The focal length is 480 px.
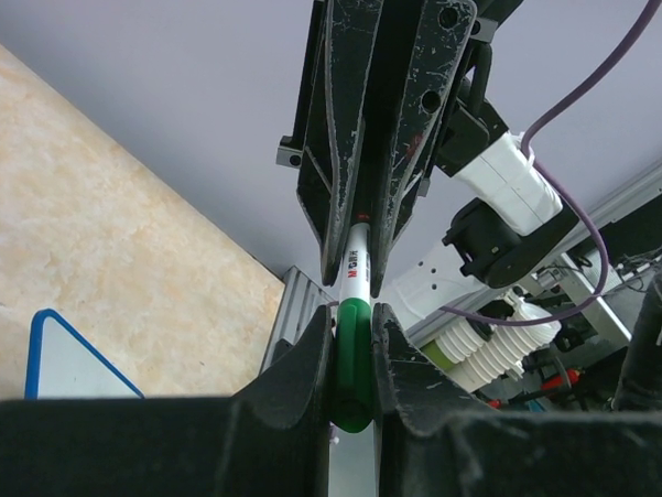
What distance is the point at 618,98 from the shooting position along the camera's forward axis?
751 mm

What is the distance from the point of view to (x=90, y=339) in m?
0.540

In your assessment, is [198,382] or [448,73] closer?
[448,73]

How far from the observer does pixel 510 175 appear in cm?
41.9

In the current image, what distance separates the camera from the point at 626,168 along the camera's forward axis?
31.75 inches

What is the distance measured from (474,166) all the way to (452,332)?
655 millimetres

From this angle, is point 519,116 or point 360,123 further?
point 519,116

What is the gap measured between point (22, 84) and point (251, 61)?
33.6 centimetres

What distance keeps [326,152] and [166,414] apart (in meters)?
0.188

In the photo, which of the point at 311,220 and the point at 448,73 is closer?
the point at 448,73

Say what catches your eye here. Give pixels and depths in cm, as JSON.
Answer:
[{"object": "whiteboard", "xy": [68, 369], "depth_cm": 34.4}]

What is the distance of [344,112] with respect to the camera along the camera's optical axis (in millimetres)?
188

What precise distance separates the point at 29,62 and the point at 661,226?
1173 mm

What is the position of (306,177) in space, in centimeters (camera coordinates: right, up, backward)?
(-1.1, 3.4, -23.0)

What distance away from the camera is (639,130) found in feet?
2.536

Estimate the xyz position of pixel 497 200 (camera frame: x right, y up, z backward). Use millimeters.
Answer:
(158, 46, -443)

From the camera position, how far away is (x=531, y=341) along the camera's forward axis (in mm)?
984

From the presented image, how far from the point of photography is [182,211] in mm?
815
